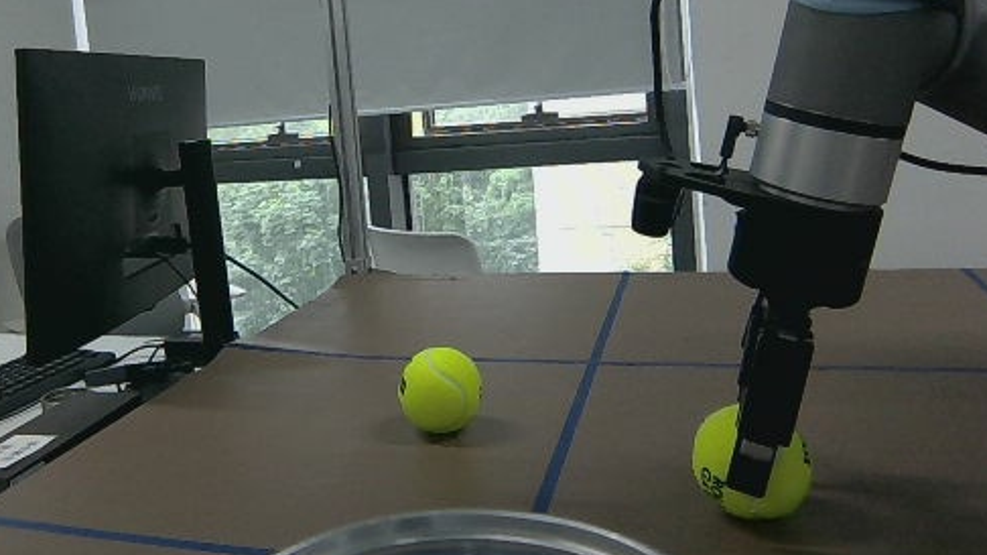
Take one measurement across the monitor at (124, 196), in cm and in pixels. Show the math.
Real span ≈ 31.2 cm
Opposite edges: (120, 56), (129, 320)
Span in pixels = √((129 - 120)² + (320 - 56)²) = 264 px
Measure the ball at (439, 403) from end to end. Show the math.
Real span ≈ 6.6 cm
Opposite edges: (439, 348), (439, 434)
Span in pixels = 434 - 348 = 86 px
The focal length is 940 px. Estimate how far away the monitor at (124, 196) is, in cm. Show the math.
Distance = focal length · real span / span in pixels = 940 · 31.2 / 264 = 111.1 cm
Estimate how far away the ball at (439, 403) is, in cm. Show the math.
Distance = focal length · real span / span in pixels = 940 · 6.6 / 86 = 72.1 cm
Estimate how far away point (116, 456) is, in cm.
76.4
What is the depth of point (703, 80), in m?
2.296
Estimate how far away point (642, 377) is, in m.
0.849
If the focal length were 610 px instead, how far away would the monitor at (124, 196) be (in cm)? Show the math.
Distance = focal length · real span / span in pixels = 610 · 31.2 / 264 = 72.1 cm
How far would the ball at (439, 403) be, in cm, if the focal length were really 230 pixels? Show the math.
Distance = focal length · real span / span in pixels = 230 · 6.6 / 86 = 17.7 cm
